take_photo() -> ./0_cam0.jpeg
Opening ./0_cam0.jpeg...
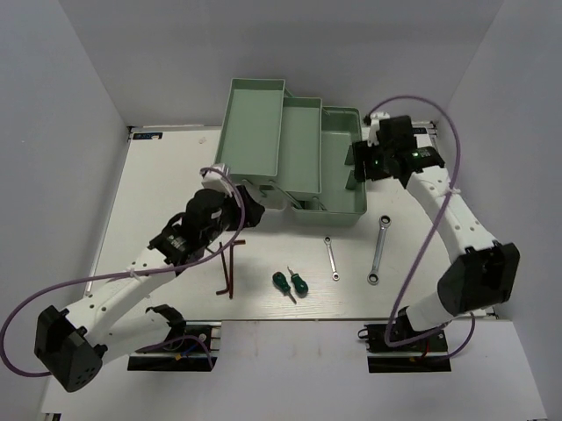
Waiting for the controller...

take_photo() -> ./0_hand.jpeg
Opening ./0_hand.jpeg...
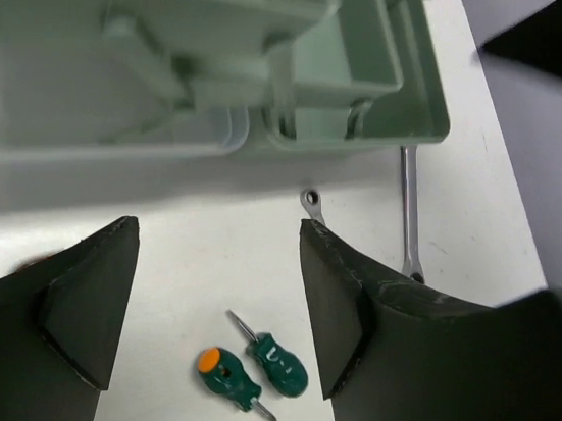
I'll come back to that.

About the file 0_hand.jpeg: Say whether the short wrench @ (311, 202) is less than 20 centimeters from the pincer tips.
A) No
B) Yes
A
